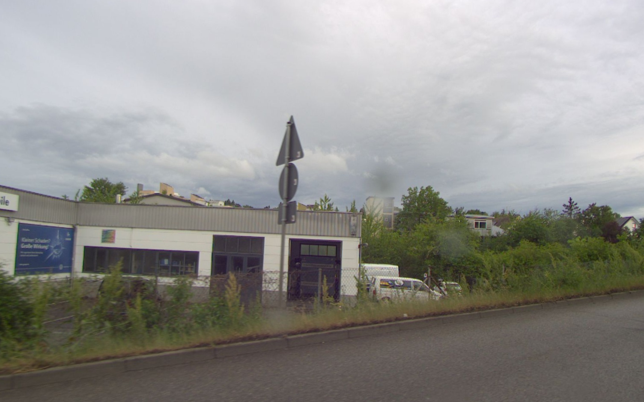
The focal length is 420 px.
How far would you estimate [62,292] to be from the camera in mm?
5238

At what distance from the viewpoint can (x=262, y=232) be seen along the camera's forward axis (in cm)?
2456

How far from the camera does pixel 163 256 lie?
80.6 ft

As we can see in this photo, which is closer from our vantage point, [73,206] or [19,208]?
[19,208]

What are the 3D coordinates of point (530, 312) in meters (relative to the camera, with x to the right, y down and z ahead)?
(3.88, 2.01, 8.13)

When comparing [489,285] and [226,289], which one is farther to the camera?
[489,285]

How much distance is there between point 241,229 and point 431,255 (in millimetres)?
22862

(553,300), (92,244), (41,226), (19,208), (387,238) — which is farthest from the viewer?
(387,238)

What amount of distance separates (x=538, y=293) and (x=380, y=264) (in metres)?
31.4

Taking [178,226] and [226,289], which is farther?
[178,226]

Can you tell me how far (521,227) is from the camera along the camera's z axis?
79486 millimetres

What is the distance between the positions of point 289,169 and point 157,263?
68.2 feet

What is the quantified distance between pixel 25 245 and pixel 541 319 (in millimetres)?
23155

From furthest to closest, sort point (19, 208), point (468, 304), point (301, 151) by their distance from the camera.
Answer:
point (19, 208) → point (468, 304) → point (301, 151)

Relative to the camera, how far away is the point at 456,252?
1623 inches

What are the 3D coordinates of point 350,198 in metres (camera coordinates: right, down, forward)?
(3.01, -0.22, 45.78)

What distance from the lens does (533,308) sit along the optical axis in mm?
8410

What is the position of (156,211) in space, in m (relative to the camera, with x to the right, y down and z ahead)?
(-9.95, 0.59, 24.65)

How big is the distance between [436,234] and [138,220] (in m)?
27.8

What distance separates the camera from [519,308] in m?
8.41

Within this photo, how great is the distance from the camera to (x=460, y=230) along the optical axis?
43.7 metres

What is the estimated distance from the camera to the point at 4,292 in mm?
5223

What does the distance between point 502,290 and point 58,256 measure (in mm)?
24044
